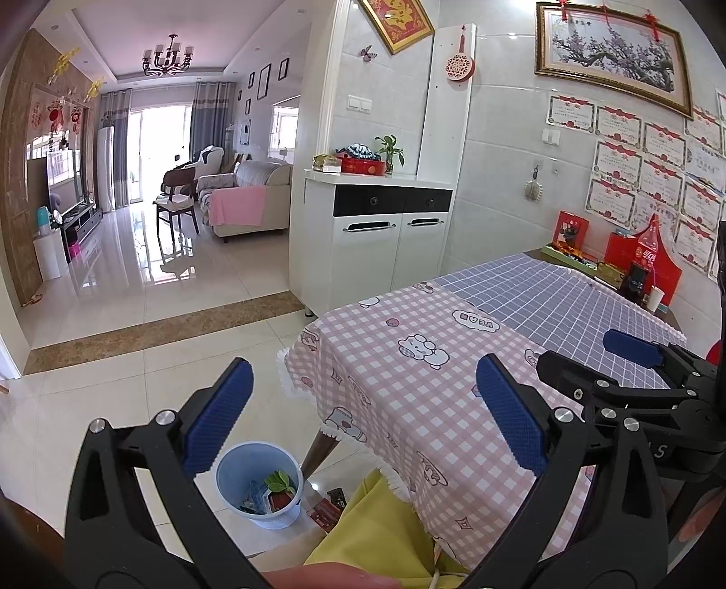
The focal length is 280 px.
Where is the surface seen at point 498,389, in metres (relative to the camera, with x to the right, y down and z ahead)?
(0.051, 0.042, 0.092)

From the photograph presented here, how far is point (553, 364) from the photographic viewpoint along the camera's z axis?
12.0cm

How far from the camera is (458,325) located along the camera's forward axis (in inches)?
18.98

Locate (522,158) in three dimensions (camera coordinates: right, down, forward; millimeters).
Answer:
(880, -680, 1274)

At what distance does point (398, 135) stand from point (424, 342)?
62.28 inches

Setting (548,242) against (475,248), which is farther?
(475,248)

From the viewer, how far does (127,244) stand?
228.7 cm

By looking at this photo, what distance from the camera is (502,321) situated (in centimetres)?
50.9

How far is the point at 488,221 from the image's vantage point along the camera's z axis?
1543 mm

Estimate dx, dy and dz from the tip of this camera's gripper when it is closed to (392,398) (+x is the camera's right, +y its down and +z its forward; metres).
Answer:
(0.034, 0.110, 0.190)

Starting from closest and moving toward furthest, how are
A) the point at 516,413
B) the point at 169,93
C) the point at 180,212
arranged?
the point at 516,413, the point at 180,212, the point at 169,93

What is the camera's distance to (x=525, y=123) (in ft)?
3.911

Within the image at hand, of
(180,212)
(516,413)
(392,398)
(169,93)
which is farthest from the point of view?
(169,93)

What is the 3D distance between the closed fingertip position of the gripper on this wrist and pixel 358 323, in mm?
326

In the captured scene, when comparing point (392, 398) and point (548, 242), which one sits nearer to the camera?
point (392, 398)

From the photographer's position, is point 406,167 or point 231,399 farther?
point 406,167

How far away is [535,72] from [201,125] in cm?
559.7

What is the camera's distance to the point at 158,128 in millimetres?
3662

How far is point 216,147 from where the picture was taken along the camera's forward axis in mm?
4345

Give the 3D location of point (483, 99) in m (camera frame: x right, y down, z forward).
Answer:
(0.727, -1.115, 1.349)

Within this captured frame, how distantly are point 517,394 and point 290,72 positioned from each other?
12.022 ft

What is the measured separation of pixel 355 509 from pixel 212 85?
6.363 m

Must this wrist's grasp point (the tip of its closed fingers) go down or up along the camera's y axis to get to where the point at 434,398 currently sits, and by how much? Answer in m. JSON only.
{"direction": "down", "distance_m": 0.116}

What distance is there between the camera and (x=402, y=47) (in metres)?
1.306

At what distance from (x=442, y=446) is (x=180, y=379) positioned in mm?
1233

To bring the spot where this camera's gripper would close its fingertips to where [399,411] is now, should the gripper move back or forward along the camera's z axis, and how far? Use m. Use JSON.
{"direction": "forward", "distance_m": 0.172}

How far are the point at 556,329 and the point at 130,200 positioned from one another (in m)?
6.176
